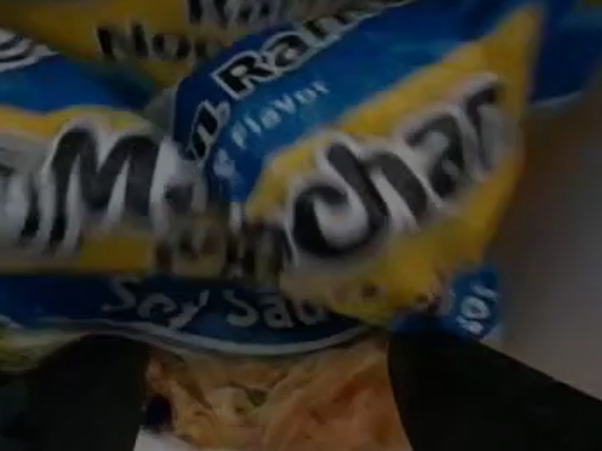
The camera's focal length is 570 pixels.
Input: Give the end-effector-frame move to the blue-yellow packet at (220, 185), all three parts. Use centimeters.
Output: Travel 1.0 centimetres left, 4.0 centimetres up and 3.4 centimetres back.
